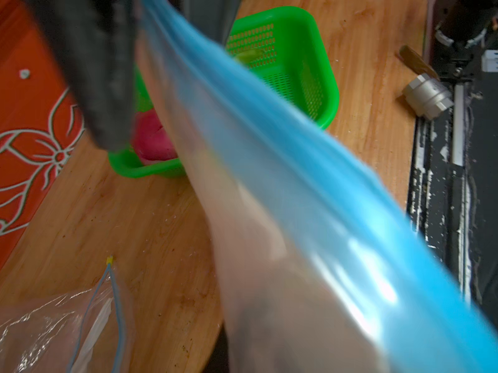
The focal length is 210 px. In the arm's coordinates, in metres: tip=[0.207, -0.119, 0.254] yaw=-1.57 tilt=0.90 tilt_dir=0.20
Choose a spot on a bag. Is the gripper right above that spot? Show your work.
Bag: pixel (71, 333)
Where the gripper would land: (288, 282)
Error right in the picture ≈ -0.370 m
Error up in the picture ≈ -0.074 m
Picture right, in the arm's axes = (cos(yaw), sin(yaw)) = (cos(-1.57), sin(-1.57)) = (0.001, -1.000)
Picture up, in the arm's axes = (-sin(yaw), cos(yaw)) = (1.000, 0.001)
Move = error right * picture right + error up * picture up = -0.370 * (0.001, -1.000) + (-0.074) * (1.000, 0.001) = (-0.074, 0.370) m
New position = tip + move = (0.207, -0.119) + (-0.074, 0.370) = (0.133, 0.251) m
Distance to move = sqrt((-0.074)^2 + 0.370^2) = 0.377 m
Lined up (within 0.02 m)? 0.377 >= 0.02, so no
